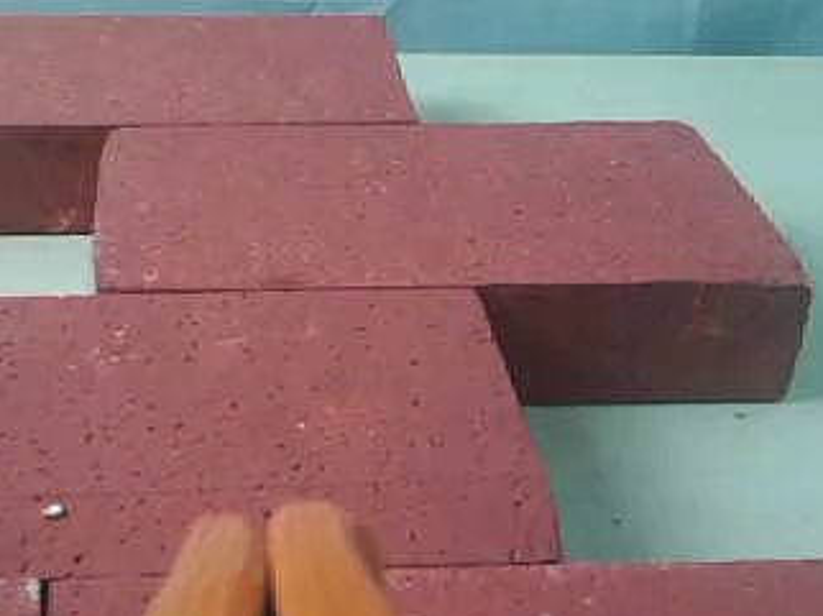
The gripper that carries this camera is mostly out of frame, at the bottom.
1. Hey, is the brick seen at (632, 274) within 20 cm of your fingertips right now?
A. No
B. Yes
A.
